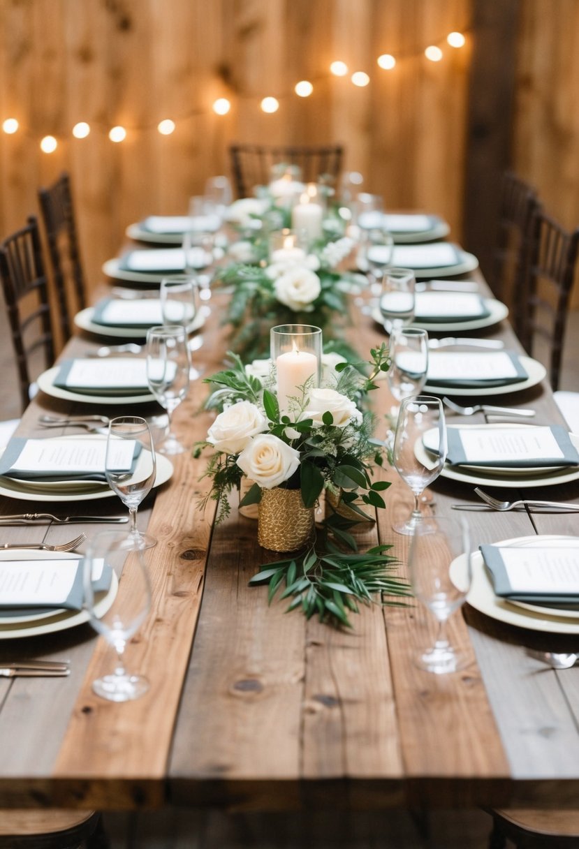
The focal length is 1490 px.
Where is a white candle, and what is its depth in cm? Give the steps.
Pixel: (295, 375)
Edges: (280, 411), (304, 350)
Span in pixels = √((304 − 280)² + (411 − 350)²) = 66 px
True span ≈ 9.5 cm
Depth = focal length × true span / span in pixels = 1490 × 9.5 / 66 = 214.5 cm
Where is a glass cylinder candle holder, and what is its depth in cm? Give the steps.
Pixel: (295, 364)
Edges: (292, 415), (298, 325)
Span in pixels = √((298 − 292)² + (415 − 325)²) = 90 px
True span ≈ 13.2 cm
Depth = focal length × true span / span in pixels = 1490 × 13.2 / 90 = 218.5 cm
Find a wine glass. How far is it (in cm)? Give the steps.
Pixel: (121, 607)
Edges: (114, 530), (122, 700)
Span in pixels = √((122 − 114)² + (700 − 530)²) = 170 px
True span ≈ 21.3 cm
Depth = focal length × true span / span in pixels = 1490 × 21.3 / 170 = 186.7 cm
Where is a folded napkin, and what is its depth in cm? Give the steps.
Pixel: (512, 447)
Edges: (427, 447), (576, 450)
Span in pixels = √((576 − 427)² + (450 − 447)²) = 149 px
True span ≈ 24.1 cm
Depth = focal length × true span / span in pixels = 1490 × 24.1 / 149 = 241.0 cm
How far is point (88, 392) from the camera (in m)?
2.701
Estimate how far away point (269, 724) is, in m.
1.803
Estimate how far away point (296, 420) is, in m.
2.091
